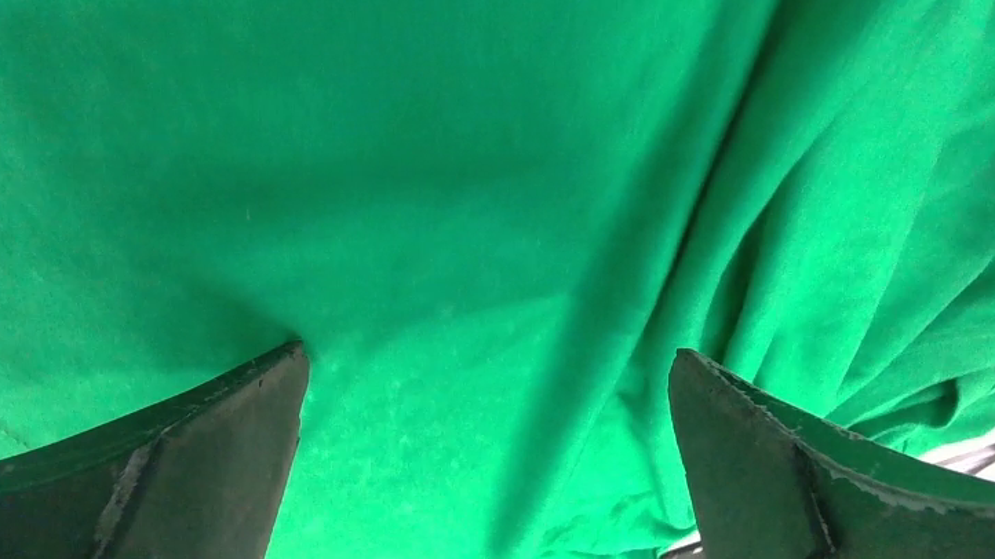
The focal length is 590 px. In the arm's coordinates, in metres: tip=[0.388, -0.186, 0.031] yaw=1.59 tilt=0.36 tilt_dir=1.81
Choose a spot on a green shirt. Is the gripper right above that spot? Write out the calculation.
Green shirt: pixel (478, 171)
Spot straight below the gripper: (470, 311)
Gap right in the picture ≈ 0.004 m
Gap up in the picture ≈ 0.046 m
Picture right, in the arm's axes = (cos(yaw), sin(yaw)) = (cos(1.59), sin(1.59)) = (-0.019, 1.000)
Picture up, in the arm's axes = (-sin(yaw), cos(yaw)) = (-1.000, -0.019)
Move = gap right × picture right + gap up × picture up = 0.004 × (-0.019, 1.000) + 0.046 × (-1.000, -0.019) = (-0.046, 0.003) m
Goal = tip + move = (0.388, -0.186) + (-0.046, 0.003) = (0.342, -0.183) m
Length of the move = √((-0.046)² + 0.003²) = 0.046 m
Lined up (within 0.02 m)? 0.046 ≥ 0.02, so no
